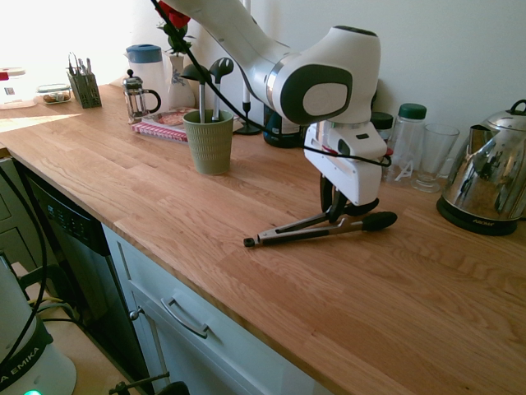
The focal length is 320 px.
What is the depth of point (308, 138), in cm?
64.5
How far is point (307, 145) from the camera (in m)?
0.655
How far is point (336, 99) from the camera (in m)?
0.455
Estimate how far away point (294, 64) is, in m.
0.435
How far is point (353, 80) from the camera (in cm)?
46.8
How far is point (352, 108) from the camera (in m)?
0.495
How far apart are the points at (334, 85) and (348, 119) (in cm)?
7.8
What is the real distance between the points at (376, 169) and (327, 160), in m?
0.107
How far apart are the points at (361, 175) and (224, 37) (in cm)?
28.8
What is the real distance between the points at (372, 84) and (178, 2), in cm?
29.0
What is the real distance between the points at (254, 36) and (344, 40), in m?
0.137
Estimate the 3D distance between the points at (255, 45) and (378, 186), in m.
0.293
